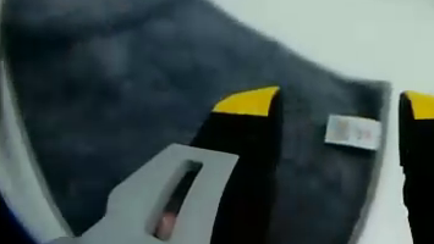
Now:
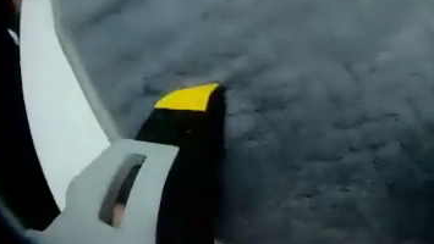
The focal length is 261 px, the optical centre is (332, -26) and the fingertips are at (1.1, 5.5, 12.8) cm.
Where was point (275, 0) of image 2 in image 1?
[148, 97]
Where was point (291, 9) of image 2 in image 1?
[153, 112]
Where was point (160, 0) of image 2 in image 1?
[72, 54]
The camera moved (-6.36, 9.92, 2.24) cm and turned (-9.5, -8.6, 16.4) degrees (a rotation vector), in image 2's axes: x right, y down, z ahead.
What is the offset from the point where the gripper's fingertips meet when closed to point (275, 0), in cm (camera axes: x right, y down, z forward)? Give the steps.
Same point in image 1: (148, 97)
Lens distortion: too large to triangulate
Depth: about 19.6 cm
Right of the camera = (x - centre x) * depth / focal length = (275 - 332) * 19.6 / 261 = -4.3 cm
Down from the camera = (y - centre y) * depth / focal length = (0 - (-26)) * 19.6 / 261 = 2.0 cm
Offset = (right, down, depth) - fingertips = (-4.3, 2.0, 19.6) - (1.1, 5.5, 12.8) = (-5.4, -3.5, 6.8) cm
Would closing now pinch that exact spot? no
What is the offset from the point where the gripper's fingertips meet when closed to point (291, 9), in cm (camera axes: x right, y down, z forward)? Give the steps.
Same point in image 1: (153, 112)
Lens distortion: too large to triangulate
Depth: about 18.6 cm
Right of the camera = (x - centre x) * depth / focal length = (291 - 332) * 18.6 / 261 = -2.9 cm
Down from the camera = (y - centre y) * depth / focal length = (9 - (-26)) * 18.6 / 261 = 2.5 cm
Offset = (right, down, depth) - fingertips = (-2.9, 2.5, 18.6) - (1.1, 5.5, 12.8) = (-4.0, -3.0, 5.8) cm
Would closing now pinch that exact spot? no
